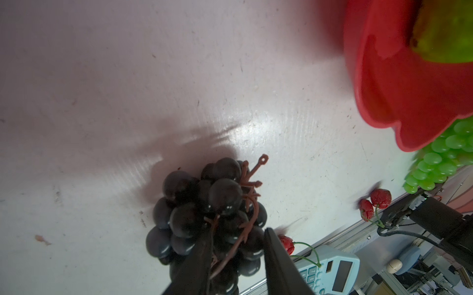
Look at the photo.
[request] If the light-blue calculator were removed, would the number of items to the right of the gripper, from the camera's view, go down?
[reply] yes
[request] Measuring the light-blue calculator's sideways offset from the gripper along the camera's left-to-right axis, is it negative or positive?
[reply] positive
